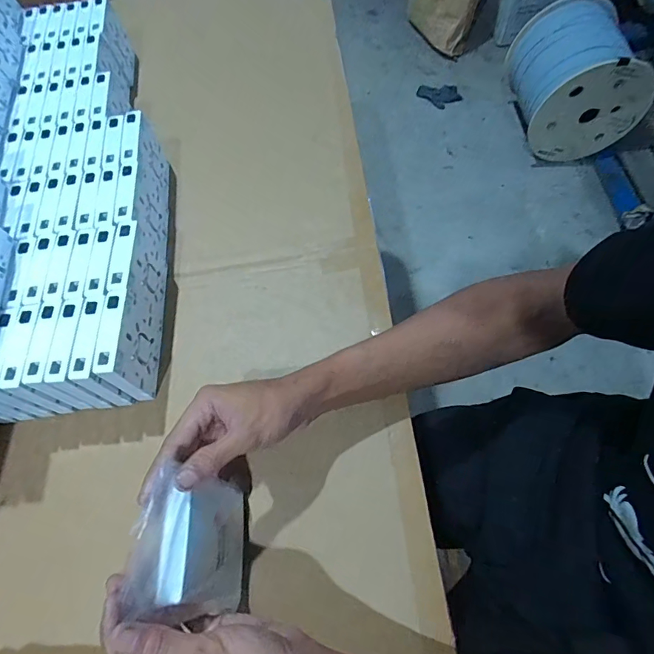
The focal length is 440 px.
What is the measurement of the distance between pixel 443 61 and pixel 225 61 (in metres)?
1.355

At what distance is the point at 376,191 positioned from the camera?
141.9 centimetres

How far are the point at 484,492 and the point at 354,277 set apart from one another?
27.6 centimetres

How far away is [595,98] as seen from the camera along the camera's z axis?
1.285 meters

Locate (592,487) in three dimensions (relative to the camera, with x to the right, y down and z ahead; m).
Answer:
(0.243, 0.147, 0.400)

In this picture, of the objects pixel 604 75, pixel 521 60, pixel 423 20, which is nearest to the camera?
pixel 604 75

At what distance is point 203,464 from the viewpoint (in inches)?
12.84

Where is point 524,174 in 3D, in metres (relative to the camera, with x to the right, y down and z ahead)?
(0.657, -0.505, 1.450)

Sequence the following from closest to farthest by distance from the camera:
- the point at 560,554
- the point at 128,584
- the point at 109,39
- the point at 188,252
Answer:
1. the point at 128,584
2. the point at 560,554
3. the point at 188,252
4. the point at 109,39

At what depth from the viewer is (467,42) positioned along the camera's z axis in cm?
173.7

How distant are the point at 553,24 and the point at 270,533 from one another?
1.627m

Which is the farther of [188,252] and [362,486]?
[188,252]

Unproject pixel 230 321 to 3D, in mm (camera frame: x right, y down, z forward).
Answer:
(-112, -6, 506)

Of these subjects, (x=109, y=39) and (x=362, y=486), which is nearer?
(x=362, y=486)

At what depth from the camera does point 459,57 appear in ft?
5.750

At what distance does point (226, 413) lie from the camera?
349mm

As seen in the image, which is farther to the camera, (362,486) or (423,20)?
(423,20)

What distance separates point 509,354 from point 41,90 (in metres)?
0.655

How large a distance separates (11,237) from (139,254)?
136 millimetres

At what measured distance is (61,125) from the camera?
1.766 ft

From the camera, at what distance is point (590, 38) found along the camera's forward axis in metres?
1.272

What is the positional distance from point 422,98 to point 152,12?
1109 mm

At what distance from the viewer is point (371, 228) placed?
52.9 cm
